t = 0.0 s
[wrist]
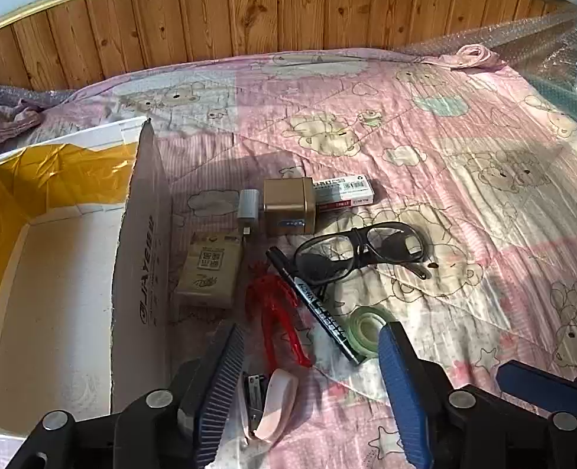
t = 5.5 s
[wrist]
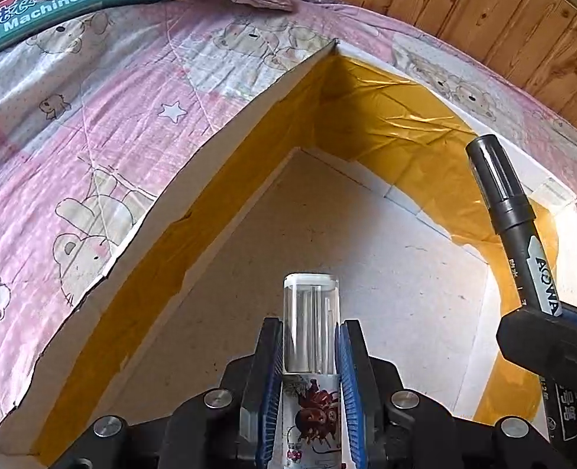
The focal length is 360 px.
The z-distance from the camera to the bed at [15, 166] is 10 in.
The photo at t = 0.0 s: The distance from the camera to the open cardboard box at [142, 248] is 11 in.
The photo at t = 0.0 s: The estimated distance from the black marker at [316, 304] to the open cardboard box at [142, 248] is 6 in.
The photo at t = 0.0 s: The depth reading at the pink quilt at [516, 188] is 17 in.
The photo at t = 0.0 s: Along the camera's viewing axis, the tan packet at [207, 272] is 13 in out.
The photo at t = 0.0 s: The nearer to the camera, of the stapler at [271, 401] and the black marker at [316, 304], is the stapler.
